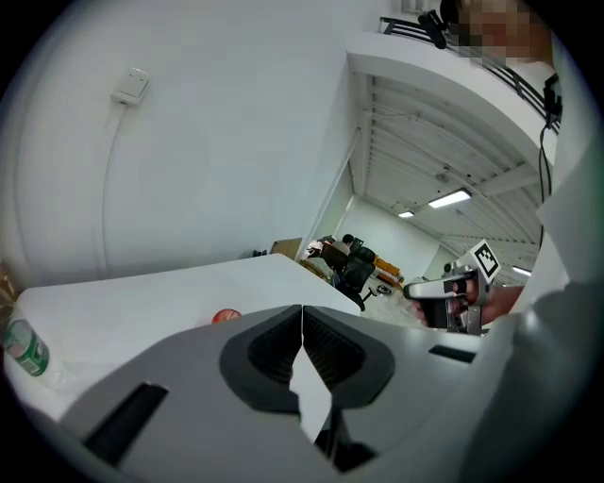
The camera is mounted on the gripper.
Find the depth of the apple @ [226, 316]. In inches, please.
~10.9 inches
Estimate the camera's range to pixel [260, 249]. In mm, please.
~1053 millimetres
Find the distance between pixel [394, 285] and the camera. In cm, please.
~492.4 centimetres
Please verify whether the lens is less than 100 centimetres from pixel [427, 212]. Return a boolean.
false
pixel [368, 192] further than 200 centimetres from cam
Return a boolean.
true
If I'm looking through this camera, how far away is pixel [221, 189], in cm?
~53.4 centimetres
